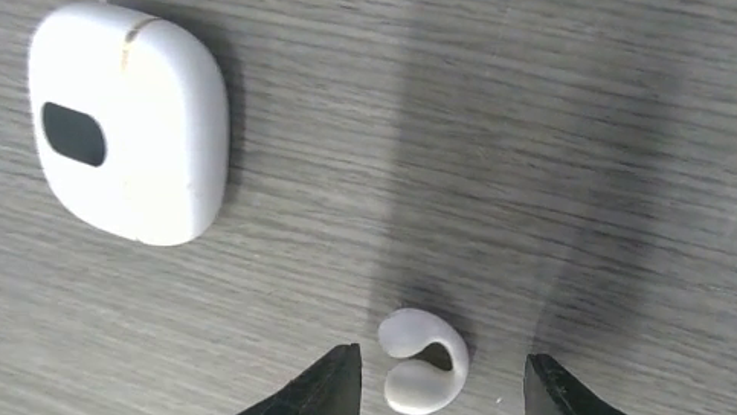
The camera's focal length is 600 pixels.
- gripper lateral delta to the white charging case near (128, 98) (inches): left 2.6
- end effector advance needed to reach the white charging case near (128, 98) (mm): 31
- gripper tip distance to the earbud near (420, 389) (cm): 0.9
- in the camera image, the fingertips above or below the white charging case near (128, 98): below
